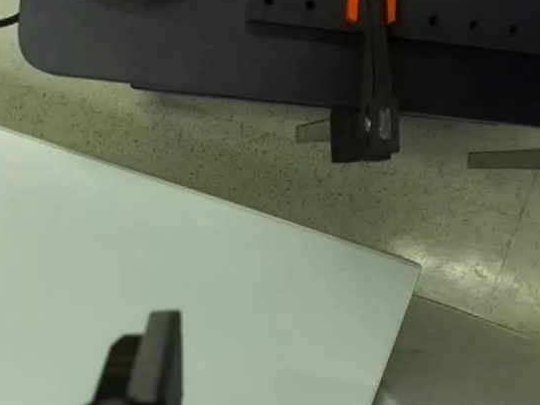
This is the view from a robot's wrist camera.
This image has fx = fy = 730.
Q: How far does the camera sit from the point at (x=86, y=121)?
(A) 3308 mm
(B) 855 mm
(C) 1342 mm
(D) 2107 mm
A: (C)
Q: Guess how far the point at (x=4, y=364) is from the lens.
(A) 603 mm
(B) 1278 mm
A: (A)
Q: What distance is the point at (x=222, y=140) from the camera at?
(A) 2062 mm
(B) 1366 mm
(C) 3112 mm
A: (B)
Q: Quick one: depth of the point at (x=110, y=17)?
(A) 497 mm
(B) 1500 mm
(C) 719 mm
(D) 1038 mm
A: (A)
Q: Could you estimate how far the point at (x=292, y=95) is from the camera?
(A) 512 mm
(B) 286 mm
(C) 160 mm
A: (A)
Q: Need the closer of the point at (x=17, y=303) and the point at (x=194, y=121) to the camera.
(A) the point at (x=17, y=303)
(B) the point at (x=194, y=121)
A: (A)
